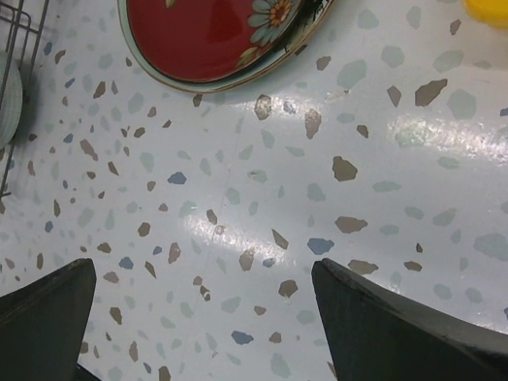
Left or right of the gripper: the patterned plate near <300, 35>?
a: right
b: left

a

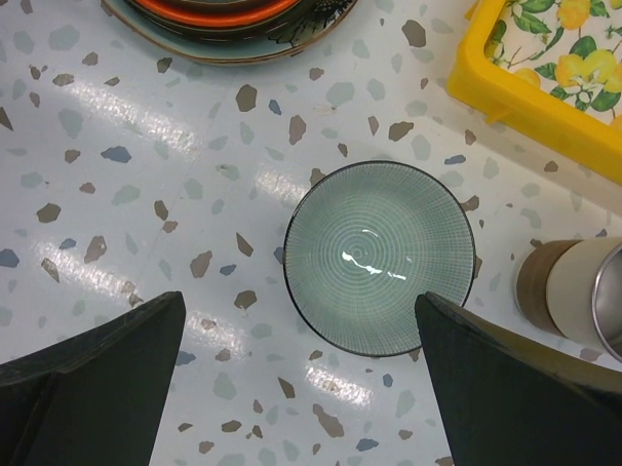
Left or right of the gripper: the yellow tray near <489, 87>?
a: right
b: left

a

